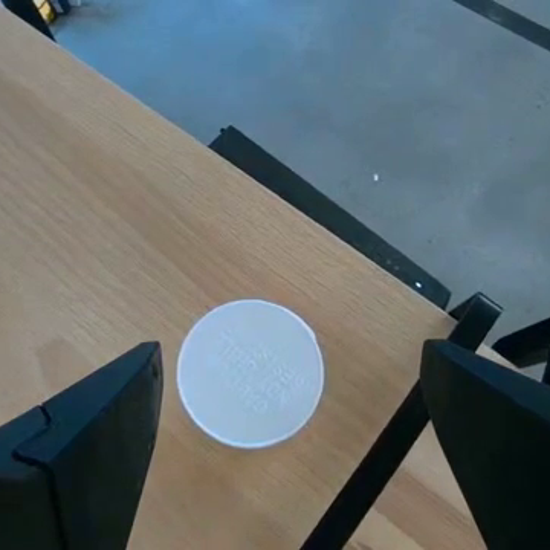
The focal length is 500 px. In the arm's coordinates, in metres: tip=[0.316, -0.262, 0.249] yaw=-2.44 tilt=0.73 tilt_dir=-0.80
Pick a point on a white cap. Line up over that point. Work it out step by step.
White cap: at (249, 375)
Going straight down, the gripper lands at: (296, 387)
Offset right in the image: about -0.013 m
Offset up in the image: about 0.003 m
Image right, in the arm's axes = (cos(yaw), sin(yaw)) = (cos(-2.44), sin(-2.44)) = (-0.764, -0.645)
Image up, in the arm's axes = (-sin(yaw), cos(yaw)) = (0.645, -0.764)
Move = offset right * image right + offset up * image up = -0.013 * (-0.764, -0.645) + 0.003 * (0.645, -0.764) = (0.012, 0.006) m
New position = tip + move = (0.316, -0.262) + (0.012, 0.006) = (0.328, -0.256) m
Distance to move = sqrt(0.012^2 + 0.006^2) = 0.013 m
Lined up to begin with (within 0.02 m)? 0.013 < 0.02, so yes
